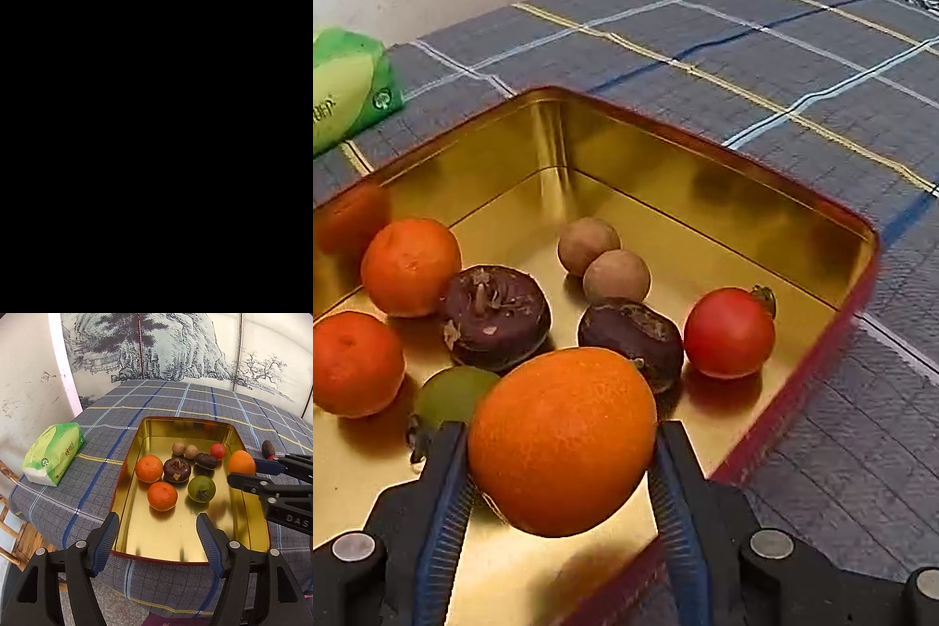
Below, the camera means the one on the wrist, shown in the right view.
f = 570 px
> How wide is the orange near (562, 440) from the gripper's point of view?
(1) 3.8 centimeters
(2) 1.8 centimeters
(3) 0.8 centimeters
(4) 8.3 centimeters
1
> What's the camera depth reading for the tangerine near (351, 362)?
(1) 18.2 centimeters
(2) 8.8 centimeters
1
> Distance, the gold tray near (795, 210) to the tangerine near (351, 362)?
(1) 11.7 centimeters
(2) 16.5 centimeters
2
> Between the gold tray near (795, 210) and the orange near (562, 440), what's closest to the camera?
(1) the gold tray
(2) the orange
2
